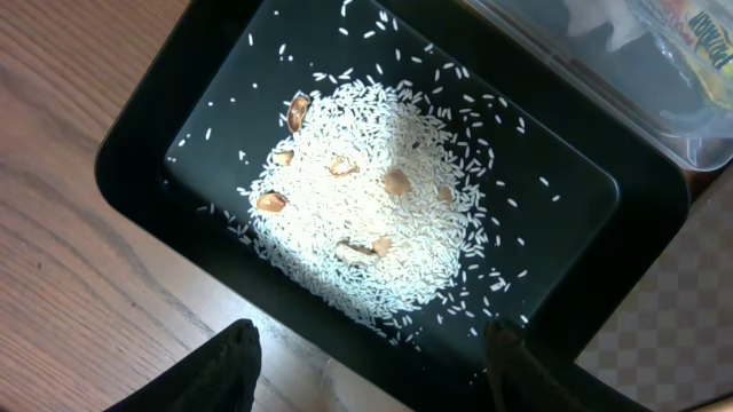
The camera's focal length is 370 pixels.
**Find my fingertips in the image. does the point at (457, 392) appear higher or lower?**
lower

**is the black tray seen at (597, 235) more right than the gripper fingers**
yes

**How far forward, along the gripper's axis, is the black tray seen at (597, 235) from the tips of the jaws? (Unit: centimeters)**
13.1 centimetres

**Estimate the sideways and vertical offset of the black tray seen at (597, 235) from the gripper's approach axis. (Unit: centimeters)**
right by 14.4 centimetres, then down by 4.6 centimetres

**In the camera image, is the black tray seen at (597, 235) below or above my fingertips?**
above

